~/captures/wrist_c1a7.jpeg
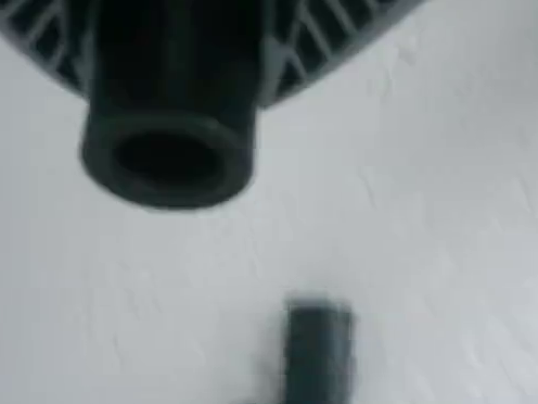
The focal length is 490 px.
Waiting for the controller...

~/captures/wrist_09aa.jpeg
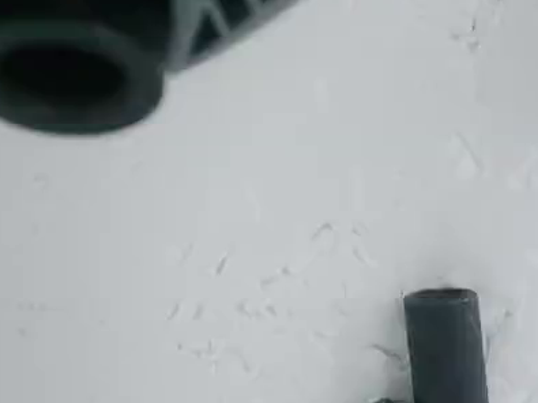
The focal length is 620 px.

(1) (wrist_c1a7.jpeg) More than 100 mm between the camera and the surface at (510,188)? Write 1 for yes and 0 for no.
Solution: 1
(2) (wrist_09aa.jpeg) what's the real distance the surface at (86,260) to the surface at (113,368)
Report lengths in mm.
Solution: 54
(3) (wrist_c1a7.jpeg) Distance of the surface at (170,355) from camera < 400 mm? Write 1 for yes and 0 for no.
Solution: 1
